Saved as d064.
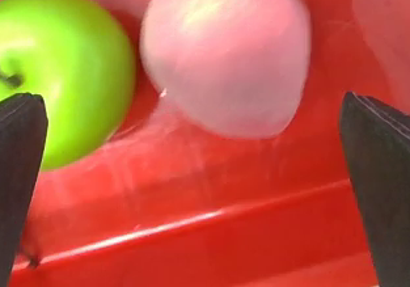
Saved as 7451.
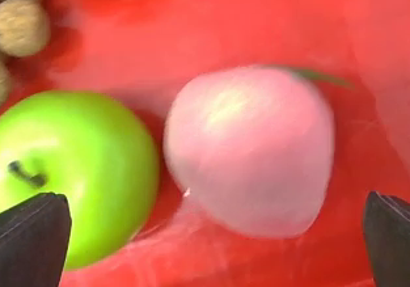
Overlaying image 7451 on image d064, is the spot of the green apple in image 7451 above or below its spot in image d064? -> Below.
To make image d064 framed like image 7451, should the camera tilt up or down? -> Up.
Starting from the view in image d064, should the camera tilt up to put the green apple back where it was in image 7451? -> Yes.
